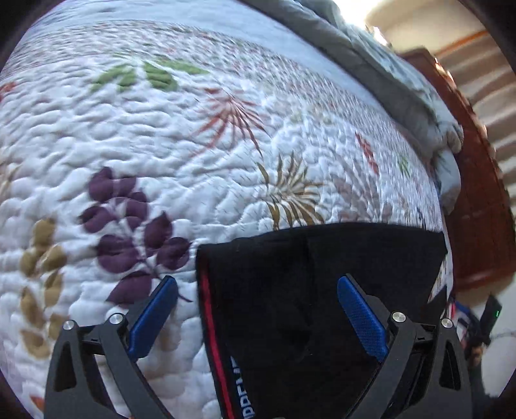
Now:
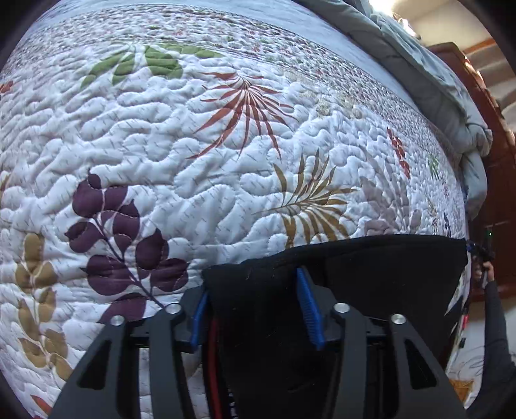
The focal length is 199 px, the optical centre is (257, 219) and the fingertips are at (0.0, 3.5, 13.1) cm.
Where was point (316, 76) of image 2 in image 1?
[290, 89]
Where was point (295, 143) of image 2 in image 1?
[273, 146]
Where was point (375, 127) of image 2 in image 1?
[344, 131]
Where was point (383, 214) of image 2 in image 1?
[354, 204]
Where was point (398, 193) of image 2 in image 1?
[368, 187]
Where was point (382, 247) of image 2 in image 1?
[355, 231]
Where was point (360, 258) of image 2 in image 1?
[336, 239]
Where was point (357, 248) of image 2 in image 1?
[333, 230]
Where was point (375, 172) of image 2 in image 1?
[344, 170]
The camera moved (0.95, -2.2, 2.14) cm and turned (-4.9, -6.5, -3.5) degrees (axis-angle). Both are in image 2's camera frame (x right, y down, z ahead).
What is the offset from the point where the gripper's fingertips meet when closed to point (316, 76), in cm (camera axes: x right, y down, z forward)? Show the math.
Same point in image 1: (290, 89)
Lens distortion: too large to triangulate
Depth ≈ 20.3 cm
Right of the camera ≈ 7.8 cm
Down from the camera ≈ -18.9 cm
Offset = (right, down, depth) - fingertips = (7.8, -18.9, 20.3) - (0.0, 3.5, 13.1) = (7.8, -22.4, 7.2) cm
Is that point where the fingertips would close? no
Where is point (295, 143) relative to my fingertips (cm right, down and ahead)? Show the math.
Same point in image 1: (273, 146)
Lens distortion: small
Corrected for the turn = (273, 146) rotated by (4.9, 6.5, 3.5) degrees = (302, 126)
Shift in y = 126 - 143 = -17 px
Pixels from centre = 126 - 219 = -93 px
Depth = (focal length · move down - pixels from centre · move ahead) / shift = (199 · (-2.2) - (-93) · 2.14) / (-17) = (-437.8 - (-199.02)) / (-17) = -238.78 / (-17) = 14.0 cm
Right of the camera ≈ 2.9 cm
Down from the camera ≈ -5.7 cm
Offset = (right, down, depth) - fingertips = (2.9, -5.7, 14.0) - (0.0, 3.5, 13.1) = (2.9, -9.2, 0.9) cm
Is that point where the fingertips would close? no
